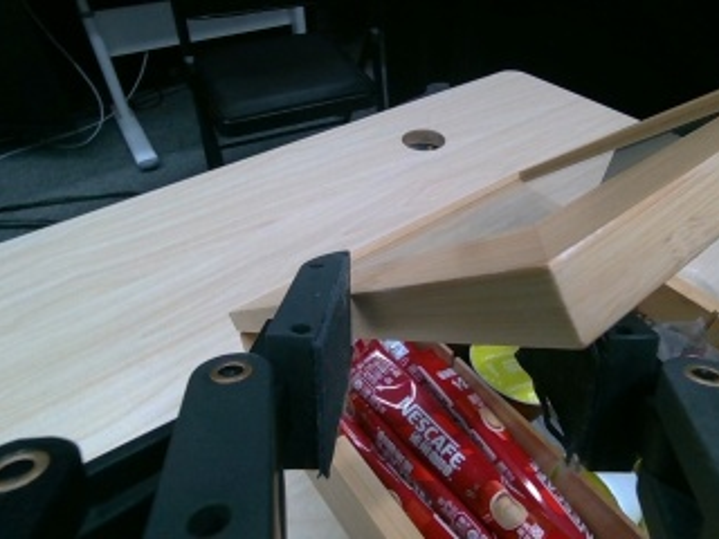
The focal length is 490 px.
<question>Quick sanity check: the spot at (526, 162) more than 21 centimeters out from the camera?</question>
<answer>yes</answer>
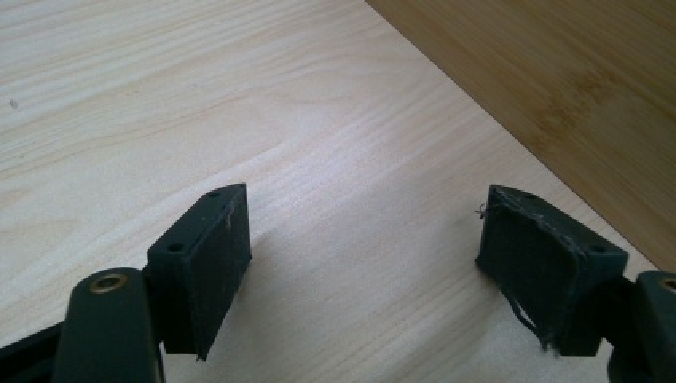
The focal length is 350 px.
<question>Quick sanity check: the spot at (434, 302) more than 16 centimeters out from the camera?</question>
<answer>no</answer>
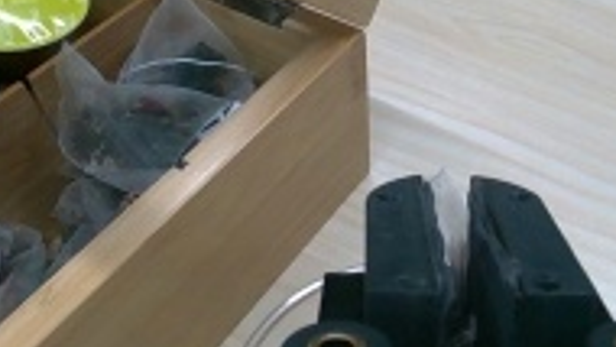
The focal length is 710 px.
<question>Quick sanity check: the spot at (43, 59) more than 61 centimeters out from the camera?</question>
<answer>no</answer>
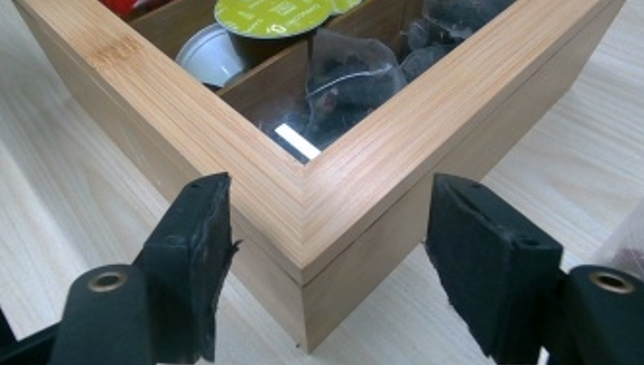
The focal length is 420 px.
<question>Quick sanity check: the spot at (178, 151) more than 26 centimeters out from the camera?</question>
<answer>no</answer>
